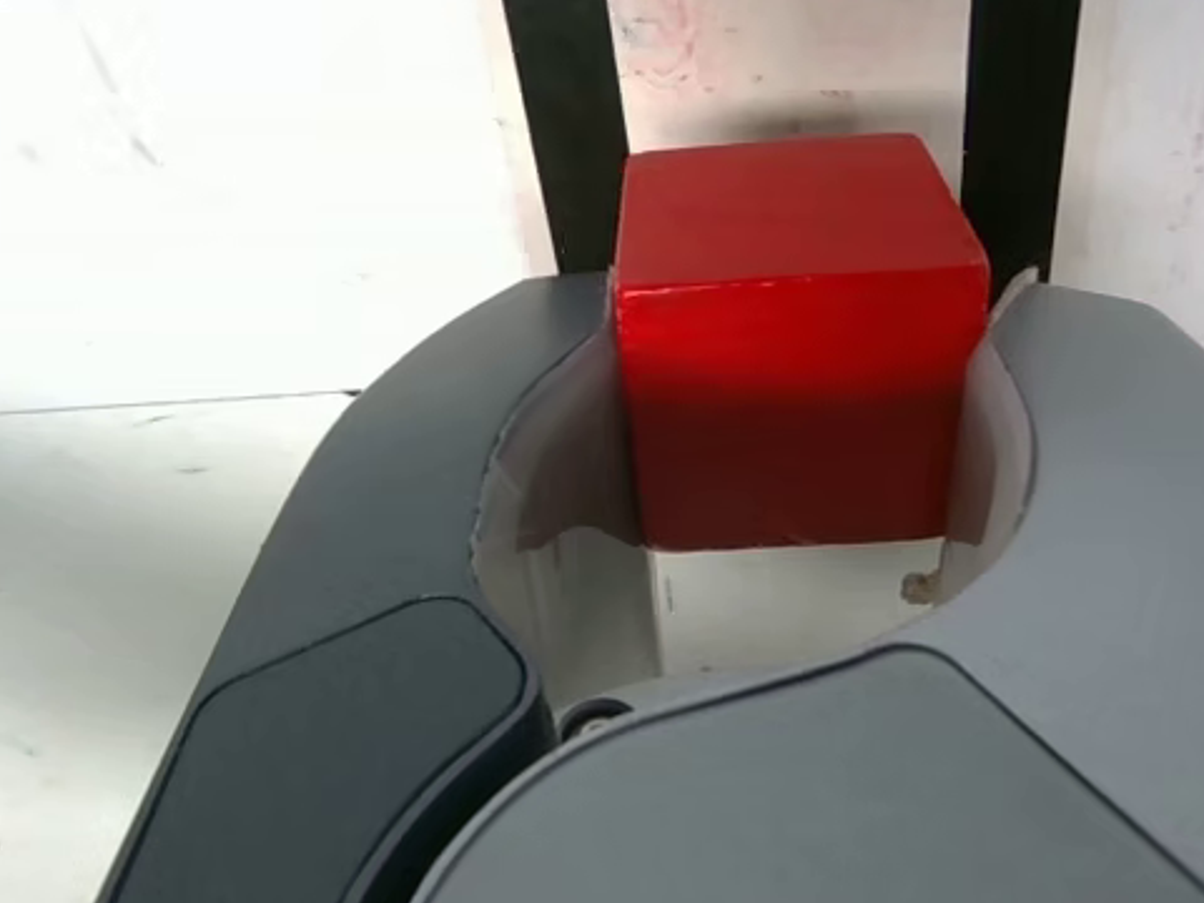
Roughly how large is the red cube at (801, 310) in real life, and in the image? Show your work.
True size ≈ 5.3 cm
Edge pixels: (793, 142), (813, 543)
Size in the image = √((813 − 793)² + (543 − 142)²) = 401 px
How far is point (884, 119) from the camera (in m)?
0.177
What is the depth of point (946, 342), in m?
0.103
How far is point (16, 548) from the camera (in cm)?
26.2
